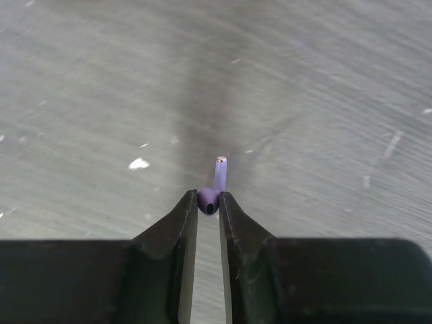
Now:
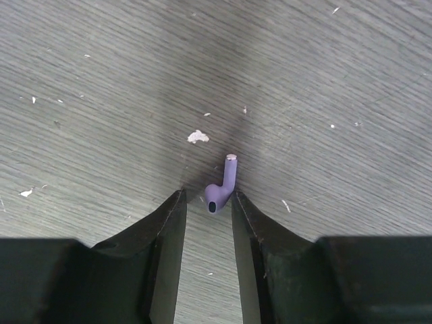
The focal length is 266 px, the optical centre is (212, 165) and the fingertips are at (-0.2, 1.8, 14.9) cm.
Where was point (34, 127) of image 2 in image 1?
[3, 160]
